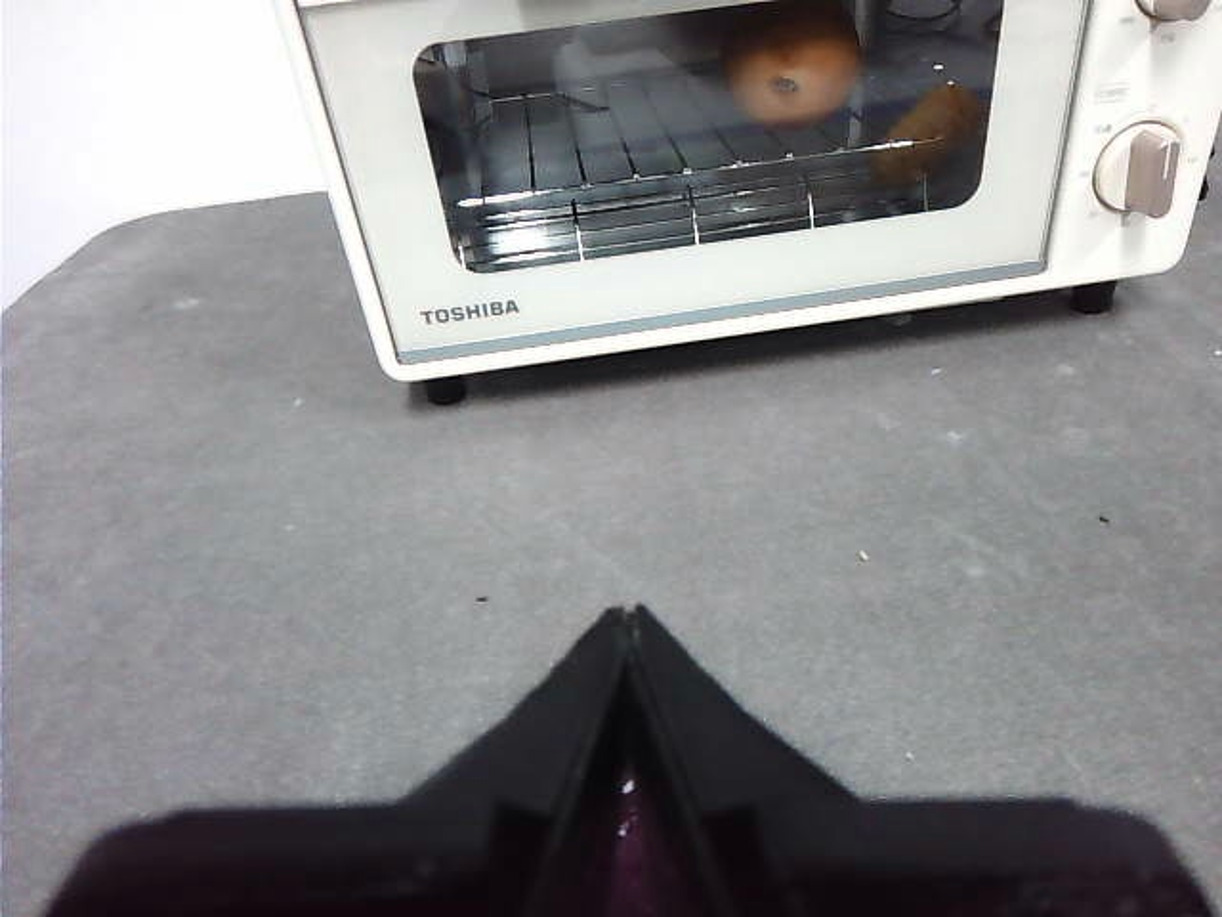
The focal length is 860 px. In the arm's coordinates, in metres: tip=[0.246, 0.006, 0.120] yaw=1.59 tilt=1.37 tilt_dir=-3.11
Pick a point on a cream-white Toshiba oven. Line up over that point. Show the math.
Cream-white Toshiba oven: at (613, 218)
Spot straight below the gripper: below the picture
Error right in the picture: about -0.007 m
Error up in the picture: about 0.270 m
Picture right, in the arm's axes = (cos(yaw), sin(yaw)) = (cos(1.59), sin(1.59)) = (-0.019, 1.000)
Picture up, in the arm's axes = (-sin(yaw), cos(yaw)) = (-1.000, -0.019)
Move = error right * picture right + error up * picture up = -0.007 * (-0.019, 1.000) + 0.270 * (-1.000, -0.019) = (-0.270, -0.012) m
New position = tip + move = (0.246, 0.006) + (-0.270, -0.012) = (-0.024, -0.006) m
Distance to move = sqrt((-0.270)^2 + (-0.012)^2) = 0.270 m
Lined up to begin with (within 0.02 m)? 0.270 >= 0.02, so no
